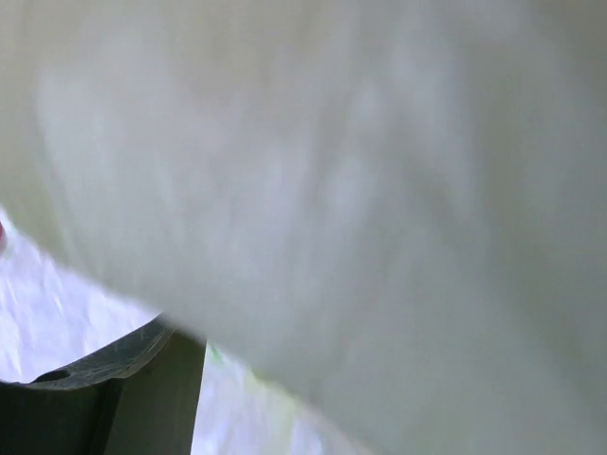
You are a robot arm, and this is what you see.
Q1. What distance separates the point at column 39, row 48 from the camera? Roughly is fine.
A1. 0.16 m.

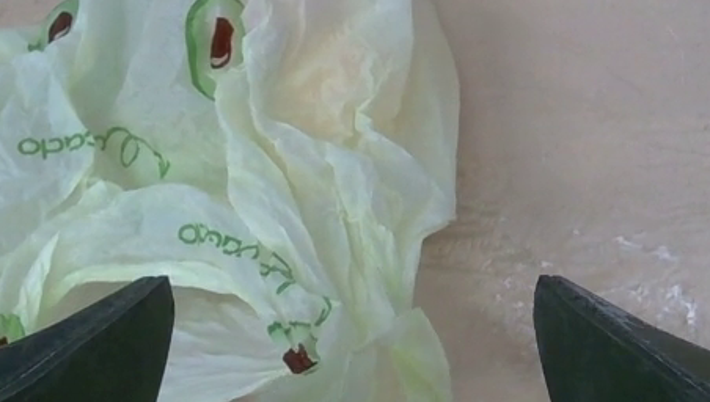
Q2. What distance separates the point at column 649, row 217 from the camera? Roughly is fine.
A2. 0.32 m.

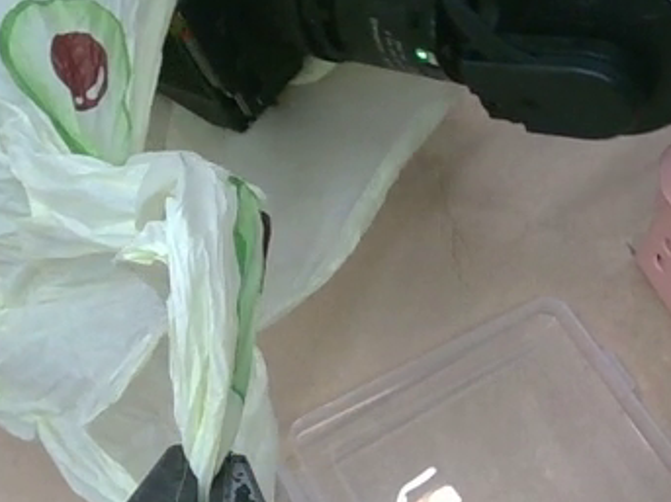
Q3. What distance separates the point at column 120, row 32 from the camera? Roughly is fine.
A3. 0.23 m.

